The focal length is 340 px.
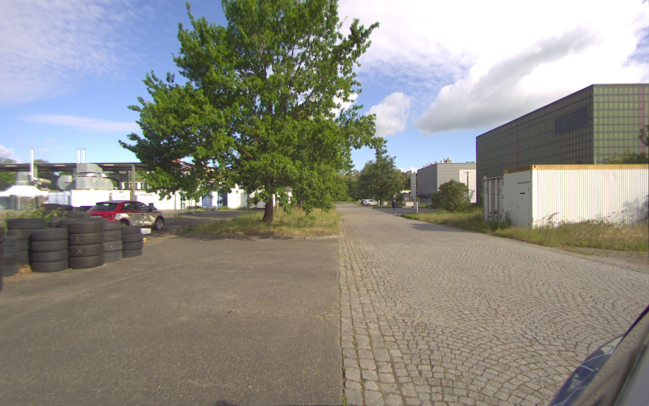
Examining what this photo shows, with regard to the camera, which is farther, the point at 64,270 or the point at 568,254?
the point at 568,254

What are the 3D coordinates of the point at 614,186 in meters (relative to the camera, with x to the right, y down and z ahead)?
(11.93, -0.49, 13.60)

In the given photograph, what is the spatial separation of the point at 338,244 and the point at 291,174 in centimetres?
288

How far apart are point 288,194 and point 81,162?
163ft

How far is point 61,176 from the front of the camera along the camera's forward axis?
52.1m

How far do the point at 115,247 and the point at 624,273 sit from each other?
36.7ft

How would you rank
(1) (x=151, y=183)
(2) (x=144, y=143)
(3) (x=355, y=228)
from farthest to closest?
(3) (x=355, y=228) > (2) (x=144, y=143) > (1) (x=151, y=183)

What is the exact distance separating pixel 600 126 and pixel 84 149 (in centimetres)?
6340

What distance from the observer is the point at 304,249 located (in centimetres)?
1017

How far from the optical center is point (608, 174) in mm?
13622

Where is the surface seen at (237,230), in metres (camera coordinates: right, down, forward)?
(-3.51, 1.28, 14.31)

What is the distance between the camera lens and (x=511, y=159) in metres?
40.4

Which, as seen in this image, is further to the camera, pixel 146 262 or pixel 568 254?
pixel 568 254

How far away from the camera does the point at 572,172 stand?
45.0 ft

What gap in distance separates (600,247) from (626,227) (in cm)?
218

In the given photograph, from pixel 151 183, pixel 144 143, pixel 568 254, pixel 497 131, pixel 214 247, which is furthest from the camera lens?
pixel 497 131

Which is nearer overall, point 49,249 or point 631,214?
point 49,249

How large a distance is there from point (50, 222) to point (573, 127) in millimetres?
37110

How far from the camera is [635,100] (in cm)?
2701

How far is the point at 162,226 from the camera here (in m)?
18.9

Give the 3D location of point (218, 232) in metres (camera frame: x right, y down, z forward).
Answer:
(-4.27, 1.36, 14.05)

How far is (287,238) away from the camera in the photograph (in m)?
13.3

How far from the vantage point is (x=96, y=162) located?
5137 cm
